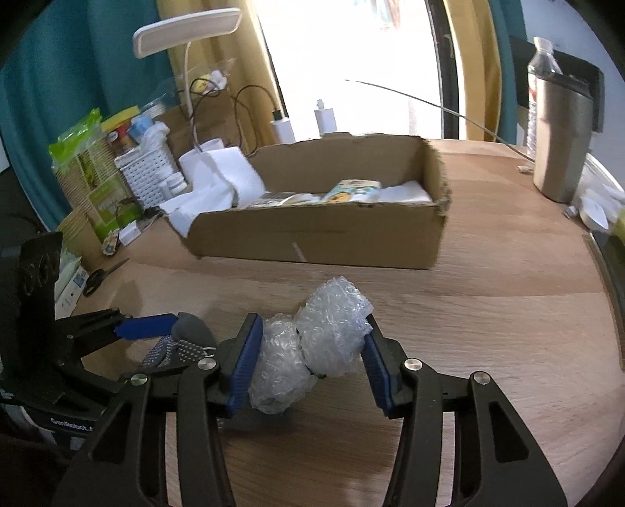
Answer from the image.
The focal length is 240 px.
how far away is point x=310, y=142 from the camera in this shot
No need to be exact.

25 centimetres

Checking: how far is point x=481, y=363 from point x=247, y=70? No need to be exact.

63 centimetres

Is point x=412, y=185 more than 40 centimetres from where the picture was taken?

no

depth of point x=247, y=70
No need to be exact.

42 centimetres

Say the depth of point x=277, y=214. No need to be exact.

17 centimetres

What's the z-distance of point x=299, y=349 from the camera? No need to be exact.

10 centimetres

